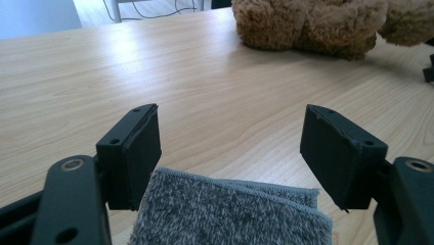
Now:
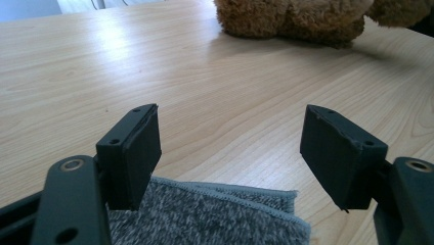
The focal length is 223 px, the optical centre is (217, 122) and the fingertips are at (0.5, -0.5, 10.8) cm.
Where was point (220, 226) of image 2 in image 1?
[252, 217]
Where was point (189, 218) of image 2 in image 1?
[224, 210]
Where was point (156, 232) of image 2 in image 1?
[196, 221]
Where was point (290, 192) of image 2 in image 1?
[313, 190]
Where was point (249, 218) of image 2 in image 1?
[277, 212]
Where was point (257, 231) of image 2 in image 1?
[285, 222]
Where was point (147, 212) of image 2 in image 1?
[189, 204]
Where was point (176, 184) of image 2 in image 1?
[211, 180]
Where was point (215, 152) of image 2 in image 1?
[241, 154]
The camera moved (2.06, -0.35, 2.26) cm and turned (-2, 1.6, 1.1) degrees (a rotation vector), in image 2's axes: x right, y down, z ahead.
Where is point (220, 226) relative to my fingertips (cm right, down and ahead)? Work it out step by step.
In image 1: (252, 217)
Lens distortion: small
Without the rotation = (252, 217) rotated by (2, -1.6, -1.1) degrees = (247, 207)
Shift in x = 247 - 220 = 27 px
Pixels from centre = 247 - 217 = 30 px
Depth = (focal length * move right - pixels from centre * move ahead) / shift = (223 * 2.06 - 30 * 2.26) / 27 = (459.38 - 67.8) / 27 = 391.58 / 27 = 14.5 cm
Right of the camera = (x - centre x) * depth / focal length = (220 - 217) * 14.5 / 223 = 0.2 cm
Down from the camera = (y - centre y) * depth / focal length = (226 - 122) * 14.5 / 223 = 6.8 cm
From the fingertips = (right, down, depth) - fingertips = (0.2, 6.8, 14.5) - (0.5, -0.5, 10.8) = (-0.3, 7.3, 3.7) cm
Between the fingers? no
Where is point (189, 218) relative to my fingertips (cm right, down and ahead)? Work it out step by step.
In image 1: (224, 210)
Lens distortion: small
Without the rotation = (224, 210) rotated by (2, -1.6, -1.1) degrees = (219, 201)
Shift in x = 219 - 189 = 30 px
Pixels from centre = 219 - 217 = 2 px
Depth = (focal length * move right - pixels from centre * move ahead) / shift = (223 * 2.06 - 2 * 2.26) / 30 = (459.38 - 4.52) / 30 = 454.86 / 30 = 15.2 cm
Right of the camera = (x - centre x) * depth / focal length = (189 - 217) * 15.2 / 223 = -1.9 cm
Down from the camera = (y - centre y) * depth / focal length = (218 - 122) * 15.2 / 223 = 6.5 cm
From the fingertips = (right, down, depth) - fingertips = (-1.9, 6.5, 15.2) - (0.5, -0.5, 10.8) = (-2.4, 7.0, 4.4) cm
Between the fingers? no
